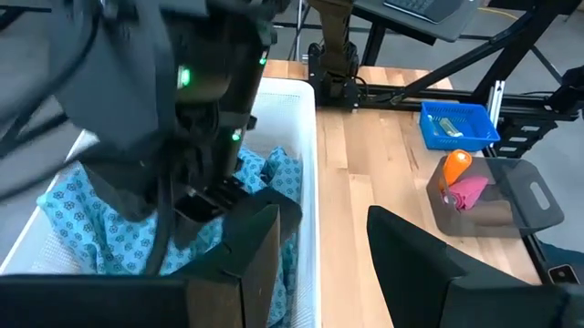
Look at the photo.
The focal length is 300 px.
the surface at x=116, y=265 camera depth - 30.8 centimetres.
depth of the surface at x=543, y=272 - 50.3 centimetres.
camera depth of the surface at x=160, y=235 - 20.5 centimetres.
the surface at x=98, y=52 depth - 14.1 centimetres.
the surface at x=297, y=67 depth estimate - 75.0 centimetres.
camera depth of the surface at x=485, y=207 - 54.9 centimetres.
